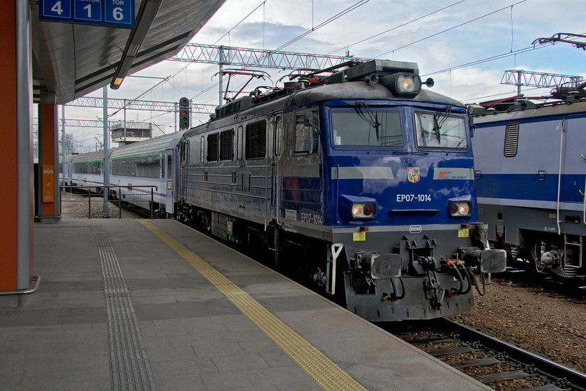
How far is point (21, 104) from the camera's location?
5.84m

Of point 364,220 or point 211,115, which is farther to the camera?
point 211,115

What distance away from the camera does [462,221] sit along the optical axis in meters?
7.33

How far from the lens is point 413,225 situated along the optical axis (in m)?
7.02

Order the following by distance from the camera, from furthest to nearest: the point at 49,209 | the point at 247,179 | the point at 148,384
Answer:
the point at 49,209 > the point at 247,179 > the point at 148,384

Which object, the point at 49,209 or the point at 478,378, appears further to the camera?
the point at 49,209

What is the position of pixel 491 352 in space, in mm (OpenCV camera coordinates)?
(2356, 1859, 6133)

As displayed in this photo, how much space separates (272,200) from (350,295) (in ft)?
8.57

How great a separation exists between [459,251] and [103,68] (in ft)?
33.3

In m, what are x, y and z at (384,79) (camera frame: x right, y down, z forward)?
(1.29, -1.64, 7.32)

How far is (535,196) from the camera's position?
10.5 metres

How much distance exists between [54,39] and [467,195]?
7.63m

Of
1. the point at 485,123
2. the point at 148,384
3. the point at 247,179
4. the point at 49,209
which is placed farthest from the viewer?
the point at 49,209

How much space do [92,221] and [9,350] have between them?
11522 mm

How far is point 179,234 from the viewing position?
516 inches

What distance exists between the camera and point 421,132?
726 cm

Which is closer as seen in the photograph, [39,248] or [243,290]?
[243,290]

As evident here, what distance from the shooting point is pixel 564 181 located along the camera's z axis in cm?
990

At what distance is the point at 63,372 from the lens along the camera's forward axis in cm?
425

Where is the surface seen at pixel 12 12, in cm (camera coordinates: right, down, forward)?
(-312, -203, 576)

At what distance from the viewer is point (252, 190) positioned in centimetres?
971

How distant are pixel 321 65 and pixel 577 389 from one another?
23.9 meters

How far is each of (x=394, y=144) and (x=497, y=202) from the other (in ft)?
18.2
